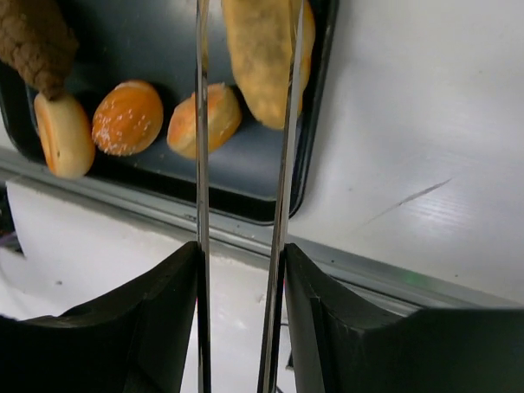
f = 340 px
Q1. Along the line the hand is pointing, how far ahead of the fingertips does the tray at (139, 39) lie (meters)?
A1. 0.223 metres.

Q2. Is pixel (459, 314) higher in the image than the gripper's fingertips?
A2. No.

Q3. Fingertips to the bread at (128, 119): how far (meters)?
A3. 0.196 metres.

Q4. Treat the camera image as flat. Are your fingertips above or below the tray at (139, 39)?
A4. Below.

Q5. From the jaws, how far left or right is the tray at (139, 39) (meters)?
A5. 0.098 metres left.

